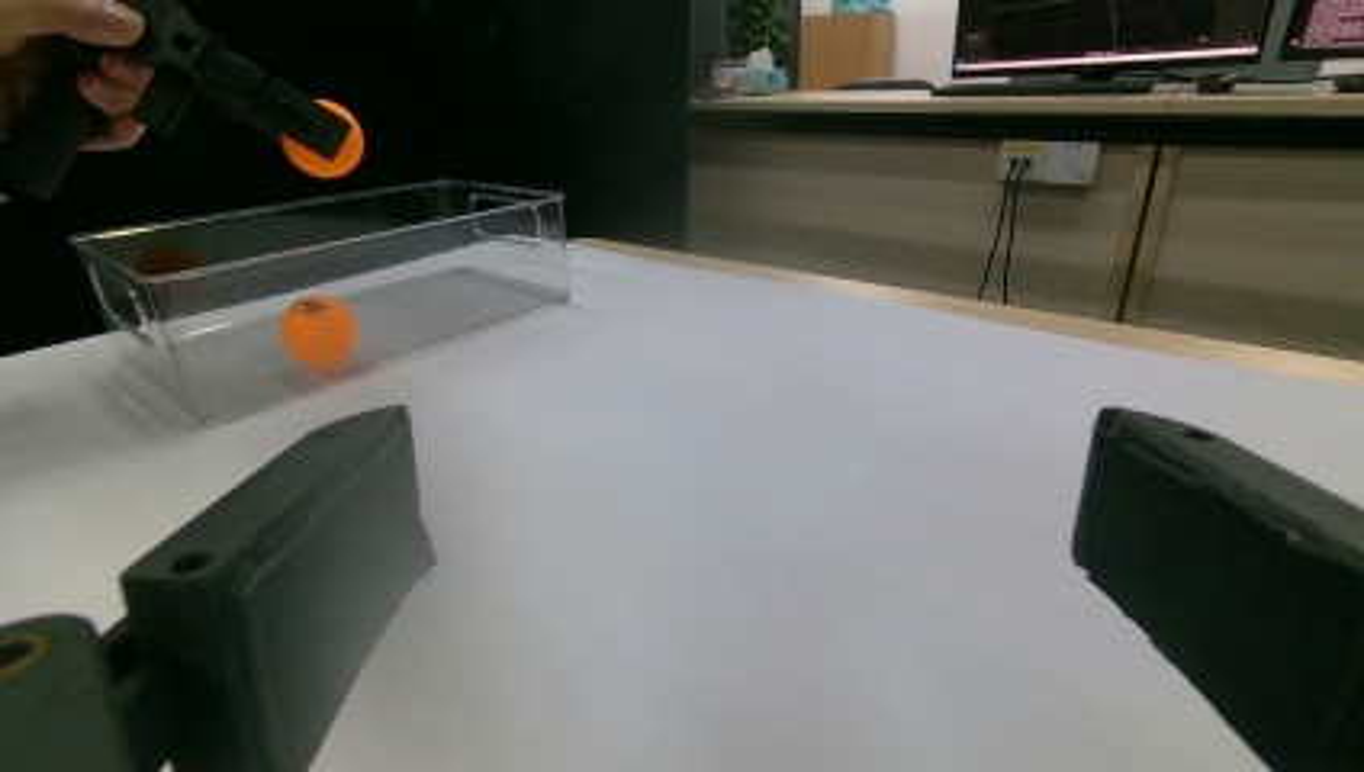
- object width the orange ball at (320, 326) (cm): 4
